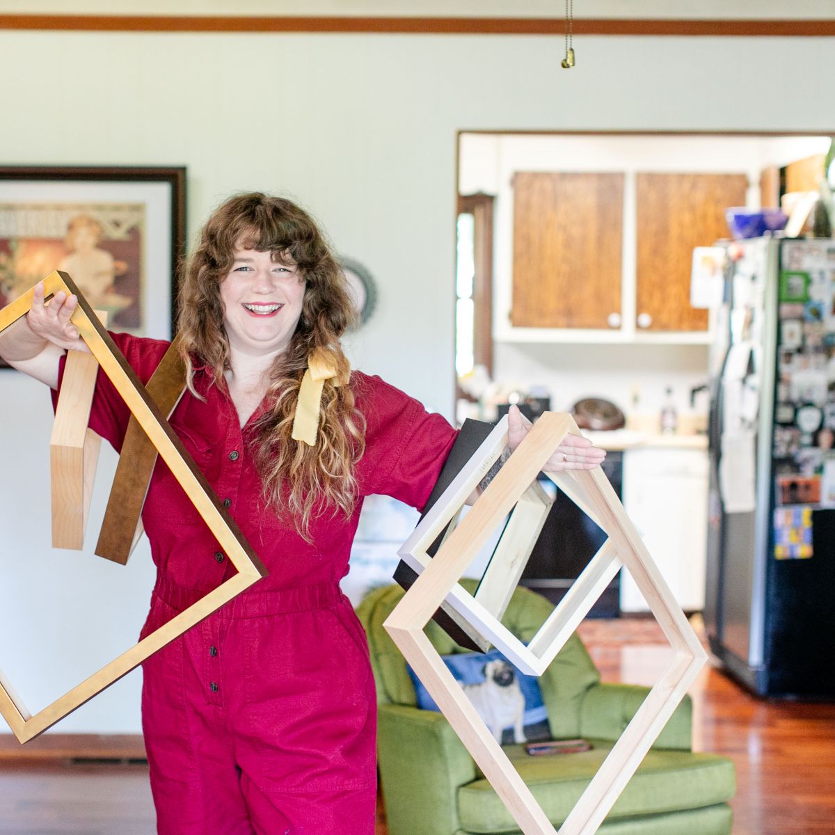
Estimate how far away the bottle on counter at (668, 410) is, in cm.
528.5
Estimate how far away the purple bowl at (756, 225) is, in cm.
410.5
